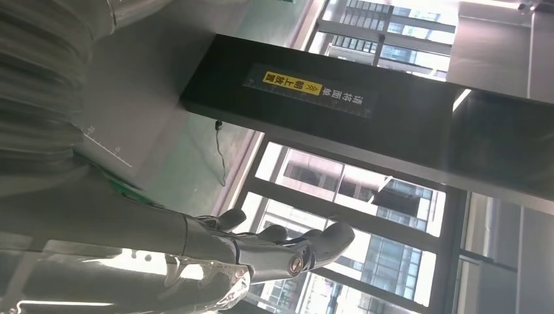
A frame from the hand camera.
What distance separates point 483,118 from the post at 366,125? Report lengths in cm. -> approx. 16.1 cm
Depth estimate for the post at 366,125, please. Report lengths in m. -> approx. 0.401 m
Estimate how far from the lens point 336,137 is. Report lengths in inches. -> approx. 15.7 in
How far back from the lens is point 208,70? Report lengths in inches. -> approx. 18.4 in
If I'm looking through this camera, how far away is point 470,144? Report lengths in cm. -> approx. 37.6 cm
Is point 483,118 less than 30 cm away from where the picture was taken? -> no
